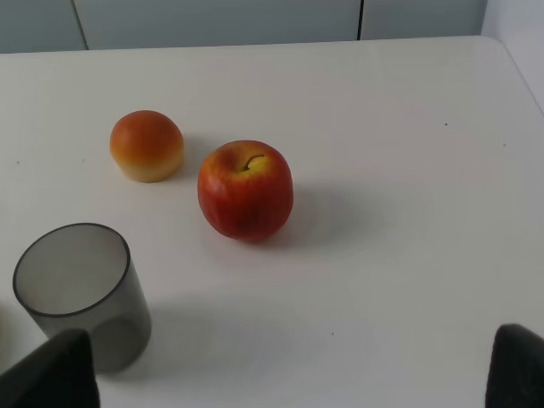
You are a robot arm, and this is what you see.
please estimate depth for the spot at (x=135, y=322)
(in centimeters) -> 36.2 centimetres
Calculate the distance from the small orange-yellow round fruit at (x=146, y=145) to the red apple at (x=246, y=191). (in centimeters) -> 12.5 centimetres
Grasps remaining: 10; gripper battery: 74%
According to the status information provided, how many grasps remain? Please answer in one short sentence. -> There are 10 grasps remaining.
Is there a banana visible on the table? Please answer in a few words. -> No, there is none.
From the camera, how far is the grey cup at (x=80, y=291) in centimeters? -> 38.6 centimetres
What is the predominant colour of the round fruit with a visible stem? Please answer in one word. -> Red
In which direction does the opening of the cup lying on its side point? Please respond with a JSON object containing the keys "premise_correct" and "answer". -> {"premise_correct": false, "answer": "The cup is not lying on its side; it is standing upright with its opening facing upwards."}
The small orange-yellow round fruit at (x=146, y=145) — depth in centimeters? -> 48.3 centimetres
